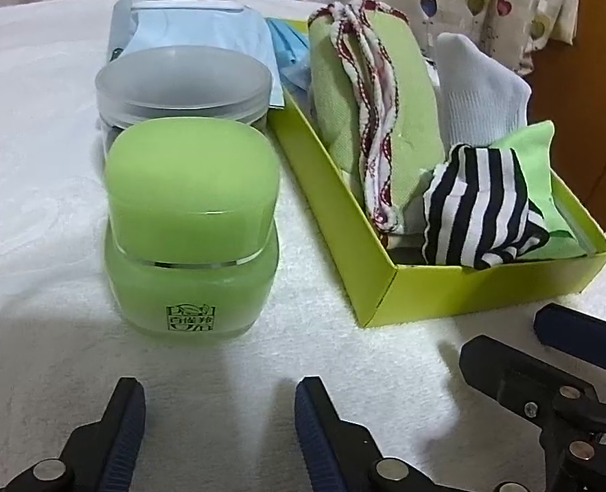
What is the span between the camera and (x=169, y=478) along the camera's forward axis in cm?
10.2

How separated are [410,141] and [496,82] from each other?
0.08 meters

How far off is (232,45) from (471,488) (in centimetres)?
22.4

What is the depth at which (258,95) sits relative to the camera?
0.15m

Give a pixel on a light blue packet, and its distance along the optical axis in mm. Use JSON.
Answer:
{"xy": [190, 25], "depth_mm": 194}

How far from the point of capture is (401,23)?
0.17m

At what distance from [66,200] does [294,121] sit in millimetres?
116

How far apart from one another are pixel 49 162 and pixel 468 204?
198 millimetres

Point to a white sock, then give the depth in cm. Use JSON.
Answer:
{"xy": [480, 94], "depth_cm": 19.9}

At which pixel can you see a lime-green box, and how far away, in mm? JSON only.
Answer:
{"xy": [480, 293], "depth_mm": 162}

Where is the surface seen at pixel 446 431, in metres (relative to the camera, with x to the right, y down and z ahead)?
(0.053, 0.062, 0.132)

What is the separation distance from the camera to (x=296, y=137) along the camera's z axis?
0.667ft

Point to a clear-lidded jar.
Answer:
(180, 90)

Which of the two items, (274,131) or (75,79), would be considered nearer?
(274,131)

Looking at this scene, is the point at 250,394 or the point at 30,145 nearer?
the point at 250,394

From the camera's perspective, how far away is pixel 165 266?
105 millimetres

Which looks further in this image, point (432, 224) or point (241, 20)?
point (241, 20)

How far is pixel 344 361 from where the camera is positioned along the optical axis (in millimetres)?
144

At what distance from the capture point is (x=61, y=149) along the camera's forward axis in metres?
0.20

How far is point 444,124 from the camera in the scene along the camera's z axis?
0.21 meters

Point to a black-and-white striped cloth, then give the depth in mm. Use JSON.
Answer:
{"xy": [476, 207], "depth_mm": 152}

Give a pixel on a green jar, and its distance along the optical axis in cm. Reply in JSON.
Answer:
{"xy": [190, 224], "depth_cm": 9.8}

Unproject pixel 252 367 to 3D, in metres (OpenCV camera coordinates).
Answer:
(-0.016, 0.040, 0.134)
